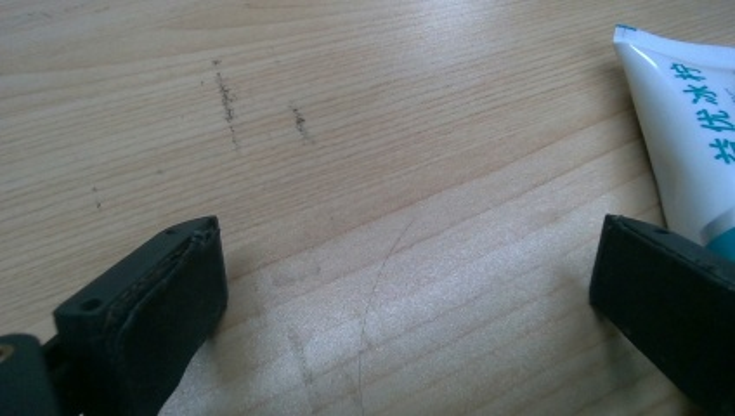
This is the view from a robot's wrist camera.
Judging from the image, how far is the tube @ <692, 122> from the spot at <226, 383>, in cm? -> roughly 13.5 cm
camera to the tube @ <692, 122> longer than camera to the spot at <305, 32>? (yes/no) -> no
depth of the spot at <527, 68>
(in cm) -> roughly 13.2 cm
